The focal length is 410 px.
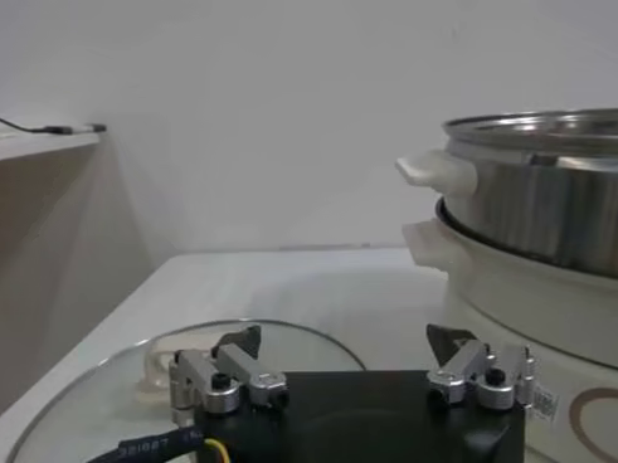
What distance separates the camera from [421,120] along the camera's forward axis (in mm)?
617

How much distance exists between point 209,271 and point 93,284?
27.4 centimetres

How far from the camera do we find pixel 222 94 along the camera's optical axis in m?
0.634

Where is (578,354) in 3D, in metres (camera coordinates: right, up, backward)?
(0.159, -0.072, -0.236)

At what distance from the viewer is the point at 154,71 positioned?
633mm

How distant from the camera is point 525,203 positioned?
23.5cm

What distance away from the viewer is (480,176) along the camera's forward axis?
0.262 metres

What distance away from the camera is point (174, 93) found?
0.640 metres

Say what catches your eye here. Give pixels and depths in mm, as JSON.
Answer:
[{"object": "steamer wall", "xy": [603, 201], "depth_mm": 203}]

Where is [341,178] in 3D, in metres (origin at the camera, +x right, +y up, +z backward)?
(0.052, 0.085, -0.656)

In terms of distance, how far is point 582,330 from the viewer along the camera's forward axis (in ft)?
0.756

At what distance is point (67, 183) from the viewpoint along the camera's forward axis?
0.701 m

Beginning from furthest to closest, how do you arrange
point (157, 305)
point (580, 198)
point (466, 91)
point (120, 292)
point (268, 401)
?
point (120, 292), point (466, 91), point (157, 305), point (580, 198), point (268, 401)

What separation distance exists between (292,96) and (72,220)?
0.436 meters

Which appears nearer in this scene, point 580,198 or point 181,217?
point 580,198

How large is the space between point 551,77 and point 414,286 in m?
0.363

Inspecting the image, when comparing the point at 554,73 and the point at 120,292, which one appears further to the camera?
the point at 120,292

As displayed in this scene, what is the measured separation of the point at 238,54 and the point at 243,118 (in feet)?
0.301
